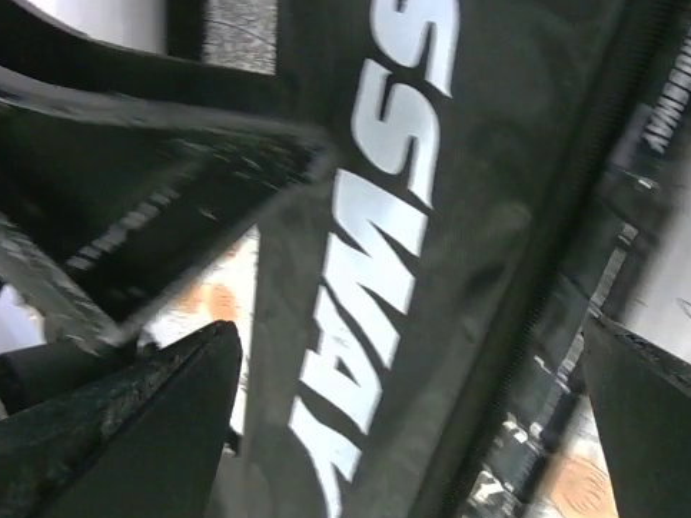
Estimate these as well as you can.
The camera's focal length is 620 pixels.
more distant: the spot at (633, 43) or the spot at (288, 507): the spot at (288, 507)
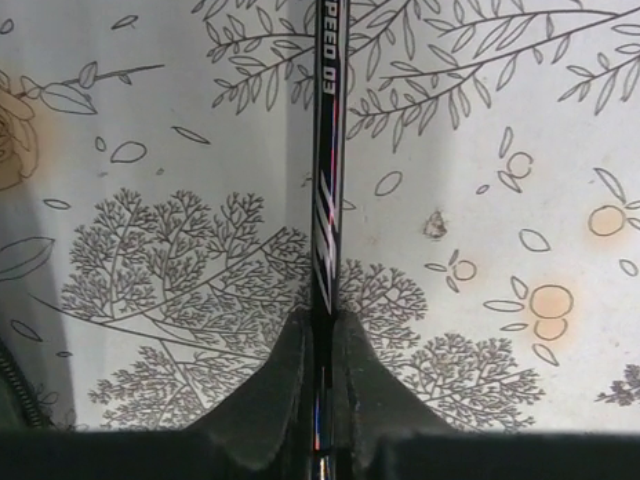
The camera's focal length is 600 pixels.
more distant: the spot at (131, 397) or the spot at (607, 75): the spot at (131, 397)
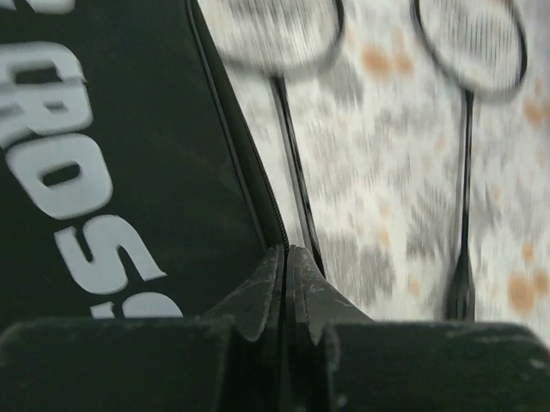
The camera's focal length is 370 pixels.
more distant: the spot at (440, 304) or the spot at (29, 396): the spot at (440, 304)
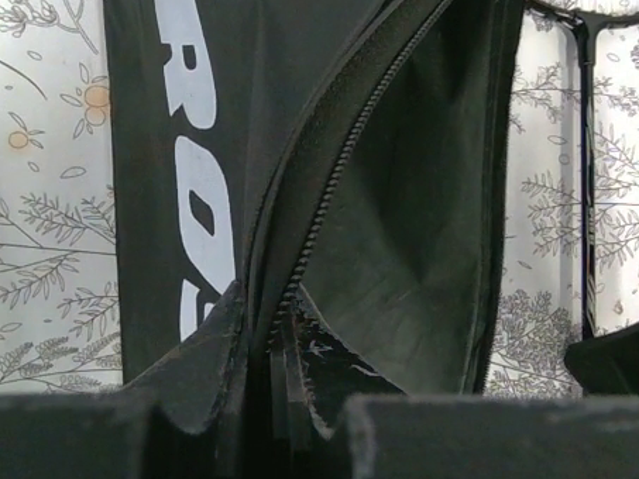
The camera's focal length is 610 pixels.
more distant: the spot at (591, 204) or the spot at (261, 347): the spot at (591, 204)
